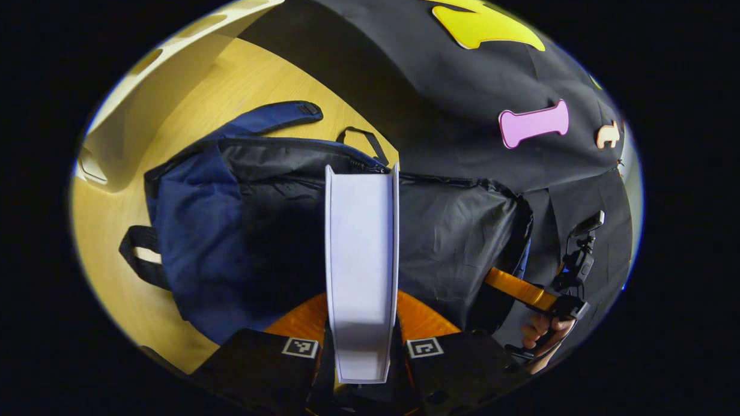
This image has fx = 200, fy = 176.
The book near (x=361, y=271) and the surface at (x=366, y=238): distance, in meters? about 0.022 m
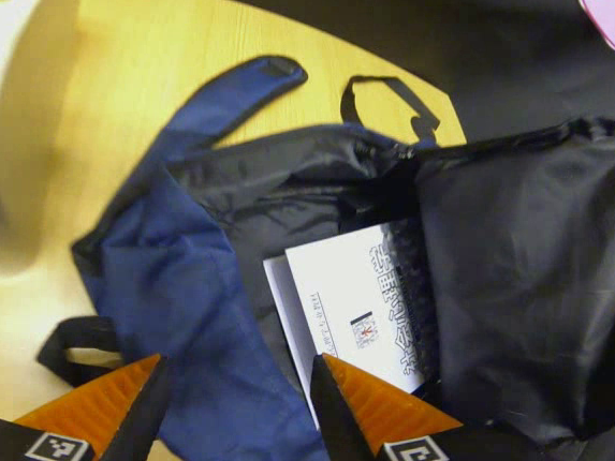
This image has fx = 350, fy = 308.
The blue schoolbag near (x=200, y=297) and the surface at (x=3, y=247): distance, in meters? about 0.131 m
